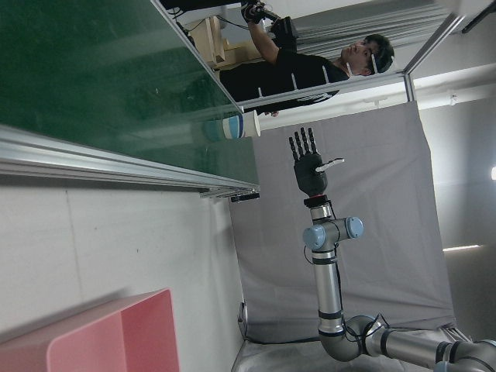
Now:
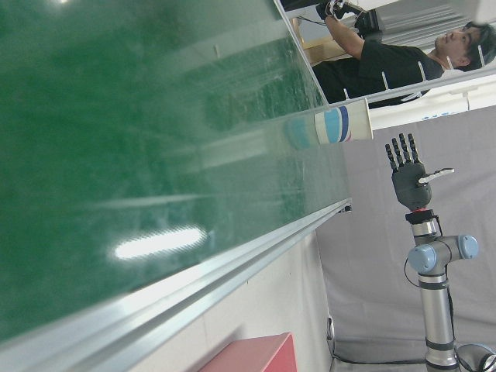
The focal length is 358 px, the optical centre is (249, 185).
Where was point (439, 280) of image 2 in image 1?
[329, 255]
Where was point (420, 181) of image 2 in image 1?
[317, 170]
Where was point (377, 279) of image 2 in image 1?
[286, 264]
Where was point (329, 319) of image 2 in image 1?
[242, 304]
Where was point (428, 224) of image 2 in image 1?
[324, 208]
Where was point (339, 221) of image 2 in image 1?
[252, 210]
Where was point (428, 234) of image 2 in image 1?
[323, 217]
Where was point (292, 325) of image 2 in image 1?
[193, 300]
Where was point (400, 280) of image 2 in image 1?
[306, 264]
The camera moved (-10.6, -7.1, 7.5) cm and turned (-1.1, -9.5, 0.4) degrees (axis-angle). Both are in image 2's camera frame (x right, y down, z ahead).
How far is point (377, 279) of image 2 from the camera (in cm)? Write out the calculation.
Same point in image 1: (286, 264)
Lens distortion: small
Corrected for the turn = (286, 264) rotated by (1.1, 9.5, -0.4) degrees = (348, 259)
Disparity in x = 348 − 377 = -29 px
Pixels from centre = 348 − 249 = 99 px
Depth = (focal length × move right − pixels from centre × move ahead) ÷ disparity = (358 × (-10.6) − 99 × 7.5) ÷ (-29) = (-3794.8 − 742.5) ÷ (-29) = -4537.3 ÷ (-29) = 156.5 cm
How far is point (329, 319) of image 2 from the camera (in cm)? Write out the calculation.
Same point in image 1: (242, 304)
Lens distortion: small
Corrected for the turn = (242, 304) rotated by (1.1, 9.5, -0.4) degrees = (302, 297)
Disparity in x = 302 − 329 = -27 px
Pixels from centre = 302 − 249 = 53 px
Depth = (focal length × move right − pixels from centre × move ahead) ÷ disparity = (358 × (-10.6) − 53 × 7.5) ÷ (-27) = (-3794.8 − 397.5) ÷ (-27) = -4192.3 ÷ (-27) = 155.3 cm
